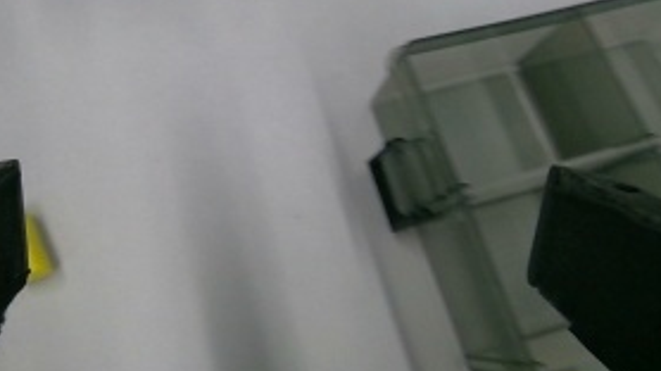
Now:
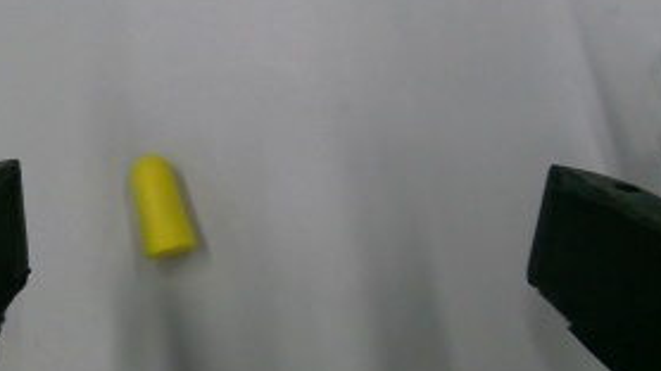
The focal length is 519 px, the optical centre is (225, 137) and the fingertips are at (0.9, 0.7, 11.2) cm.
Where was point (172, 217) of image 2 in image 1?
[33, 250]
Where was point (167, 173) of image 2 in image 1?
[30, 221]
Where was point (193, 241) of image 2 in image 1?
[50, 267]
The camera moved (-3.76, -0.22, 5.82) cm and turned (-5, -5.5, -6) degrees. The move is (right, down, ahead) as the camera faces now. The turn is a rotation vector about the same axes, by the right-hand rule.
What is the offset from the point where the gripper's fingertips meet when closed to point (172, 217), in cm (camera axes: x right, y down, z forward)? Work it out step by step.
Same point in image 1: (33, 250)
Lens distortion: small
Corrected for the turn = (33, 250) rotated by (5, 5.5, 6) degrees = (82, 184)
Disparity in x = 82 - 172 = -90 px
Pixels from centre = 82 - 225 = -143 px
Depth = (focal length * move right - pixels from centre * move ahead) / disparity = (519 * (-3.76) - (-143) * 5.82) / (-90) = (-1951.44 - (-832.26)) / (-90) = -1119.18 / (-90) = 12.4 cm
Right of the camera = (x - centre x) * depth / focal length = (172 - 225) * 12.4 / 519 = -1.3 cm
Down from the camera = (y - centre y) * depth / focal length = (217 - 137) * 12.4 / 519 = 1.9 cm
From the fingertips = (right, down, depth) - fingertips = (-1.3, 1.9, 12.4) - (0.9, 0.7, 11.2) = (-2.2, 1.2, 1.2) cm
Would the fingertips close on that exact spot? maybe
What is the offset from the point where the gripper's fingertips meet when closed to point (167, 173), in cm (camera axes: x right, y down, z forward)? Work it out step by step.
Same point in image 1: (30, 221)
Lens distortion: small
Corrected for the turn = (30, 221) rotated by (5, 5.5, 6) degrees = (81, 156)
Disparity in x = 81 - 167 = -86 px
Pixels from centre = 81 - 225 = -144 px
Depth = (focal length * move right - pixels from centre * move ahead) / disparity = (519 * (-3.76) - (-144) * 5.82) / (-86) = (-1951.44 - (-838.08)) / (-86) = -1113.36 / (-86) = 12.9 cm
Right of the camera = (x - centre x) * depth / focal length = (167 - 225) * 12.9 / 519 = -1.4 cm
Down from the camera = (y - centre y) * depth / focal length = (173 - 137) * 12.9 / 519 = 0.9 cm
From the fingertips = (right, down, depth) - fingertips = (-1.4, 0.9, 12.9) - (0.9, 0.7, 11.2) = (-2.3, 0.2, 1.7) cm
Would the fingertips close on that exact spot? no
